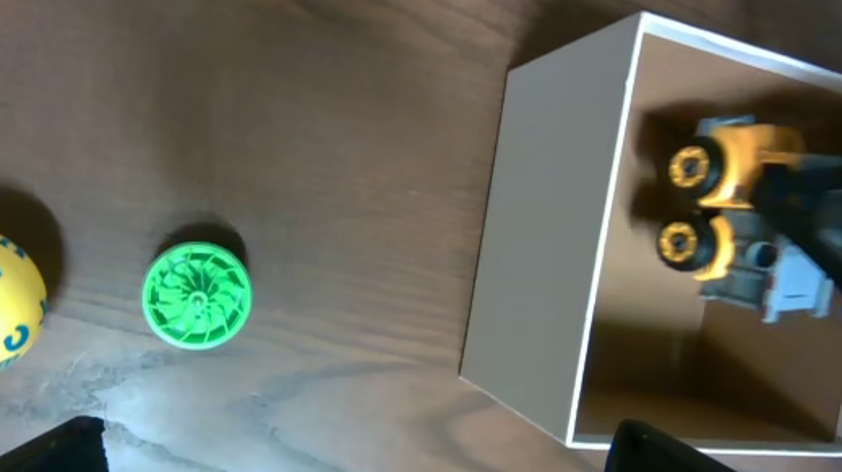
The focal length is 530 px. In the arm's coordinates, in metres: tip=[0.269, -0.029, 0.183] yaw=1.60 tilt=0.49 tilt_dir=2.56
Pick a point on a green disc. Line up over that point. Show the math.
Green disc: at (198, 299)
Spot straight below the gripper: (246, 309)
Gap right in the picture ~ -0.023 m
Gap up in the picture ~ 0.007 m
Picture right, in the arm's axes = (cos(yaw), sin(yaw)) = (cos(1.60), sin(1.60)) = (-0.029, 1.000)
Picture up, in the arm's axes = (-sin(yaw), cos(yaw)) = (-1.000, -0.029)
Move = gap right * picture right + gap up * picture up = -0.023 * (-0.029, 1.000) + 0.007 * (-1.000, -0.029) = (-0.006, -0.023) m
Target = tip + move = (0.269, -0.029) + (-0.006, -0.023) = (0.263, -0.052) m
Length of the move = sqrt((-0.006)**2 + (-0.023)**2) = 0.024 m
Lined up already (within 0.02 m)? 0.024 >= 0.02, so no
